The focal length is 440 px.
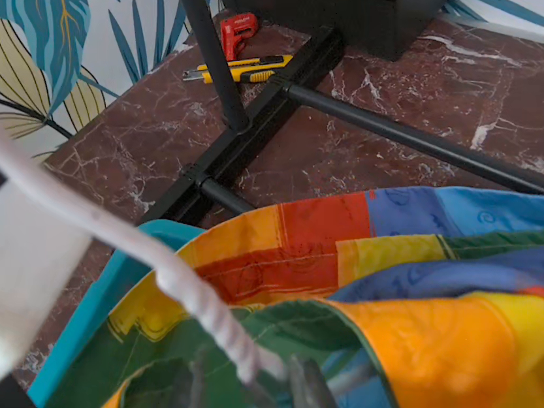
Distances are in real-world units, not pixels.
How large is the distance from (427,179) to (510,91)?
148mm

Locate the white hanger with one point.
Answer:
(211,321)

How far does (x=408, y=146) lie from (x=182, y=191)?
0.241m

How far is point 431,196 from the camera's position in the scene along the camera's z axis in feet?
0.846

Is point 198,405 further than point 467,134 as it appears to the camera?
No

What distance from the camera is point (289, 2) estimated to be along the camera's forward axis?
0.593m

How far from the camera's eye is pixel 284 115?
54.0 centimetres

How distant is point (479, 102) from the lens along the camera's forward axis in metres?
0.499

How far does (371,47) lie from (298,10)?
0.116 m

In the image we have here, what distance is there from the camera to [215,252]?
0.896ft

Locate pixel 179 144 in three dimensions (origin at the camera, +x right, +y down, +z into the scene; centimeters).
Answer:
(-12.2, -7.5, 56.7)

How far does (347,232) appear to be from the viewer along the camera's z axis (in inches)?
10.54

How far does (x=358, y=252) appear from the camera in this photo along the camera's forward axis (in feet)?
0.869

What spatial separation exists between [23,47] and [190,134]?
26.7cm

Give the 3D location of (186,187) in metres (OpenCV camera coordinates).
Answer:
(-0.093, -0.019, 0.472)

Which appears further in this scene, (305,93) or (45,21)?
(45,21)

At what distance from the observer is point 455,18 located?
596mm

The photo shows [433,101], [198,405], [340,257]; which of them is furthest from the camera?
[433,101]
